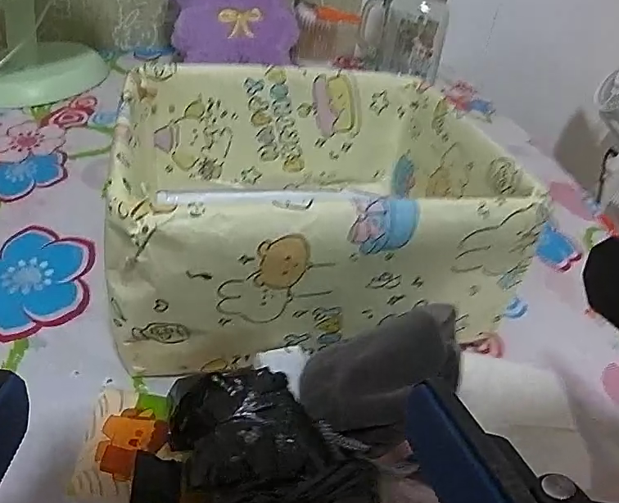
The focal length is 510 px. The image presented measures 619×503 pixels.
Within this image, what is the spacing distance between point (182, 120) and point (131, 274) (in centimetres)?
15.0

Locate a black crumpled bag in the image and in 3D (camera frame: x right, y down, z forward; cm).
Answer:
[282, 499], at (-0.5, 7.5, 14.0)

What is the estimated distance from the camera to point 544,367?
271 mm

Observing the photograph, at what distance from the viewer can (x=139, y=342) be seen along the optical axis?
0.200m

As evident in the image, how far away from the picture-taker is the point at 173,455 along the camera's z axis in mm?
169

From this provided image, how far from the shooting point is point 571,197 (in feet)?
1.477

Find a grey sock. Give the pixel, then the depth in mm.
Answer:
(379, 368), 180 mm

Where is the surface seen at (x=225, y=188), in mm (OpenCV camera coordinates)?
(-55, -42, 328)

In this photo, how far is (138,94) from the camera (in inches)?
10.10

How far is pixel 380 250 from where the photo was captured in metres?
0.193

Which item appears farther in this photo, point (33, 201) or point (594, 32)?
point (594, 32)

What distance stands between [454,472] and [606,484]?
19.5 centimetres

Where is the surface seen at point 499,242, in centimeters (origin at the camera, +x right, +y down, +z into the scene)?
(8.6, -0.3, 21.7)

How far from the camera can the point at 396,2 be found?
1.697ft

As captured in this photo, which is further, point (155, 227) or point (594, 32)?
point (594, 32)

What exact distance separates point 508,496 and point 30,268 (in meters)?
0.275

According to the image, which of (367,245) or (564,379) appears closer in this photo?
(367,245)

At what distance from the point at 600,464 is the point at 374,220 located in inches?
7.45

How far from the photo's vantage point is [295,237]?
177mm
